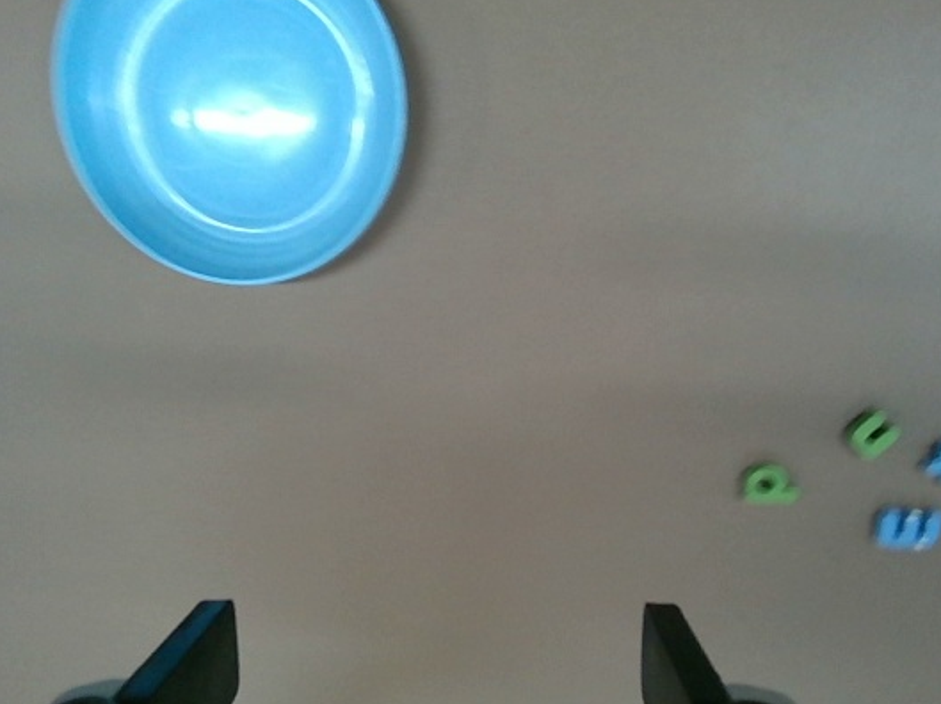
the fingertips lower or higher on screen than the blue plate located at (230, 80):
lower
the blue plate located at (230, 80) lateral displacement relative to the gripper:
left 135mm
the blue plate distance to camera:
395mm
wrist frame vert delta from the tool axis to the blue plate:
up 214mm
